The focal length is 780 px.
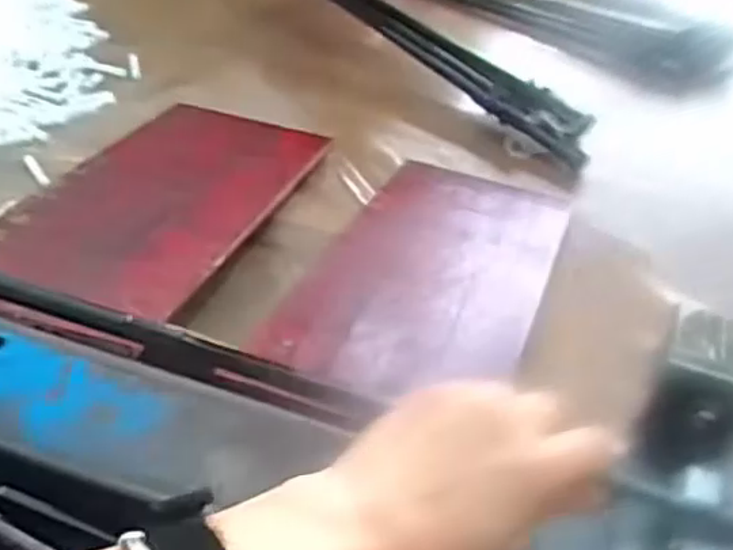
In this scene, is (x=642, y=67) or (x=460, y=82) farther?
(x=642, y=67)

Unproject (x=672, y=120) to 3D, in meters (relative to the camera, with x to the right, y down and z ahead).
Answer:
(0.397, -0.201, 0.985)

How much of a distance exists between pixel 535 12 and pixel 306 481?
0.966 m

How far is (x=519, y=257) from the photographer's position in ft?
2.025

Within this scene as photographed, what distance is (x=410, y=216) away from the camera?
2.238 feet

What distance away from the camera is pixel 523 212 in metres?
0.684

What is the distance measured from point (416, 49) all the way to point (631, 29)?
32.4 centimetres

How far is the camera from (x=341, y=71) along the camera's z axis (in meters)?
0.943

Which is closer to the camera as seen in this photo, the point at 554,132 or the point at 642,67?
the point at 554,132

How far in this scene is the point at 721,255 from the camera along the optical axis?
93.5 cm

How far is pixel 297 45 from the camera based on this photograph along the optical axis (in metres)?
0.958

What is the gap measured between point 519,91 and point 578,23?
33.1 centimetres

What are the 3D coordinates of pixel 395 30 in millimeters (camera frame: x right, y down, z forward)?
(34, -280, 894)

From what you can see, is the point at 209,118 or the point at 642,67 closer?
the point at 209,118

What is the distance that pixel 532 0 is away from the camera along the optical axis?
1.093 meters

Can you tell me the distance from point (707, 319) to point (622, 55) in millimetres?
712

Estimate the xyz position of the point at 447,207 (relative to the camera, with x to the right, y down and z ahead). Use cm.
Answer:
(7.3, -6.1, 69.8)

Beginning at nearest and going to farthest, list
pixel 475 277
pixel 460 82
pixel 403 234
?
pixel 475 277
pixel 403 234
pixel 460 82

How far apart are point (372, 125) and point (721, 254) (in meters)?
0.459

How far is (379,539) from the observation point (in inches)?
10.72

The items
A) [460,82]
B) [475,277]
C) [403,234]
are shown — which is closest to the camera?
[475,277]

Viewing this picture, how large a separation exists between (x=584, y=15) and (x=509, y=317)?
66.2cm

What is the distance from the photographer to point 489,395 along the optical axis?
0.982 ft
